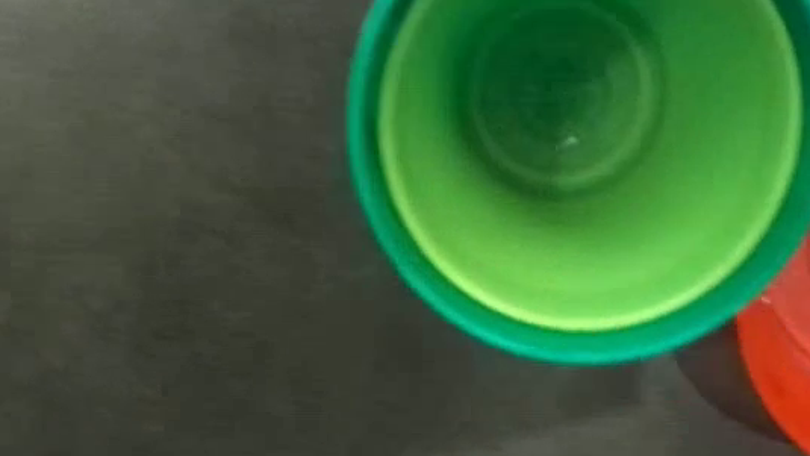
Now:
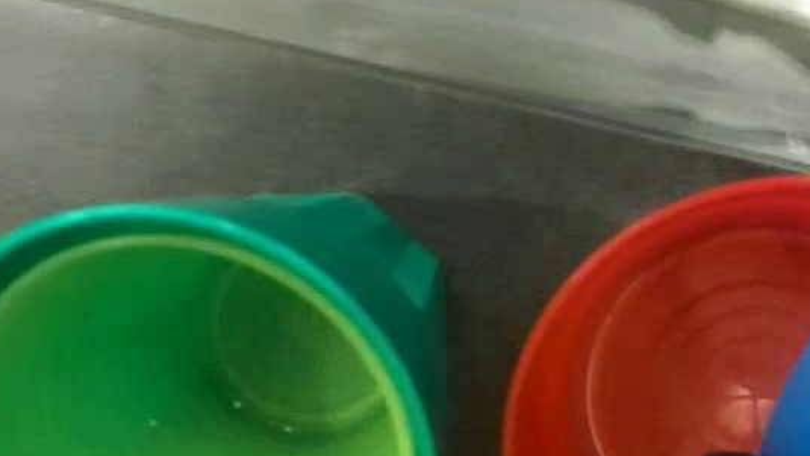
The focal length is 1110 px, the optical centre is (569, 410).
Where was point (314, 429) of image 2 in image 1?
[540, 186]
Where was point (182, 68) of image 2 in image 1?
out of view
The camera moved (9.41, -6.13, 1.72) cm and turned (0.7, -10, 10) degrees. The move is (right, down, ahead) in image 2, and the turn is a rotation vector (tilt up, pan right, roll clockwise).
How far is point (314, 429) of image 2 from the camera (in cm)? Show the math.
Same point in image 1: (540, 186)
Lens distortion: small
With the camera's turn undone = (540, 186) rotated by (-0.7, 10, -10) degrees = (696, 190)
Shift in x = 696 - 314 = 382 px
Pixels from centre = 696 - 569 = 127 px
Depth = (focal length * move right - pixels from centre * move ahead) / shift = (1110 * 9.41 - 127 * 1.72) / 382 = (10445.1 - 218.44) / 382 = 10226.66 / 382 = 26.8 cm
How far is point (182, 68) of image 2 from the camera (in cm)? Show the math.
Same point in image 1: out of view, so can't triangulate
Depth by eye ~ 26.4 cm
